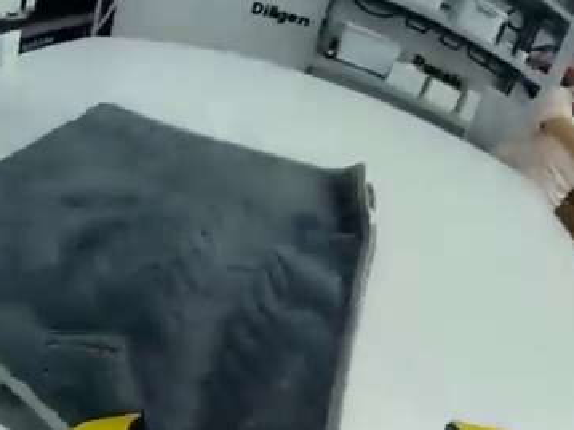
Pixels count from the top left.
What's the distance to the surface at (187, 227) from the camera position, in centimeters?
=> 23.3 cm.
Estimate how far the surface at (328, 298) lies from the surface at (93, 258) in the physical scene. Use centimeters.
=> 15.3 cm.
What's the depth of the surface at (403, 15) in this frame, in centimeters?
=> 217.5 cm.
